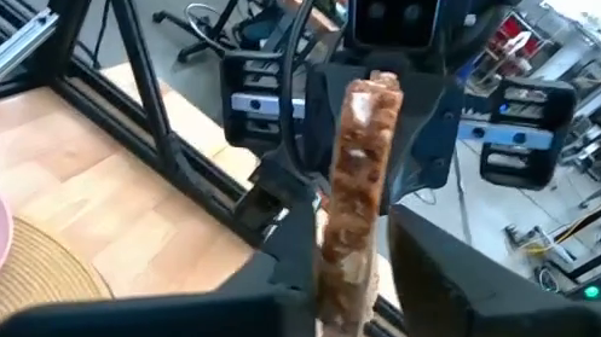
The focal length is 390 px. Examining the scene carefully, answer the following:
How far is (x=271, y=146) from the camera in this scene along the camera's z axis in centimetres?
24.9

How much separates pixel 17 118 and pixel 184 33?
7.292 ft

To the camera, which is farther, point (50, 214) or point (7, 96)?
point (7, 96)

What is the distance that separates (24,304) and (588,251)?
4.762m

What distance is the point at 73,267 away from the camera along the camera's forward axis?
1.453 feet

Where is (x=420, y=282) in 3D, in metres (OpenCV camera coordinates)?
(0.025, 0.024, 0.082)

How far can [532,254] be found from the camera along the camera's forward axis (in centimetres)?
398.9

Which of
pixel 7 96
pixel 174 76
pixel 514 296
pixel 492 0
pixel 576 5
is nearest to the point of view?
pixel 514 296

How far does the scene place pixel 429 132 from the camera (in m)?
0.203

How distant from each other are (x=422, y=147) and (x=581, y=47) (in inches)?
184.92

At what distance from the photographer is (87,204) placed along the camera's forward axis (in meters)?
0.508

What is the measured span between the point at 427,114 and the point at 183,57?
7.752ft

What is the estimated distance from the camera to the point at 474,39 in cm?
25.1

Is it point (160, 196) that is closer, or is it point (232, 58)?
point (232, 58)

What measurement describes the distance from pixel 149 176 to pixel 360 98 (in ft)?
1.866

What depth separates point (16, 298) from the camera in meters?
0.391

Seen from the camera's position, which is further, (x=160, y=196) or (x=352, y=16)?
(x=160, y=196)

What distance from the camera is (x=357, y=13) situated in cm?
21.8

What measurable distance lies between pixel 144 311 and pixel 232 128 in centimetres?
20.8

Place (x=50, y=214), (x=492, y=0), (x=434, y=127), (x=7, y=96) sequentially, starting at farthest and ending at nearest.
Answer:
(x=7, y=96)
(x=50, y=214)
(x=492, y=0)
(x=434, y=127)

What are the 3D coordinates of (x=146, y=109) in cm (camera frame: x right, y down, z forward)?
(-21.6, -8.4, 56.2)

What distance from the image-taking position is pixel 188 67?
2.303 meters

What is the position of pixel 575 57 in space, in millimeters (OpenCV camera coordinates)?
(2816, -1141, 3850)
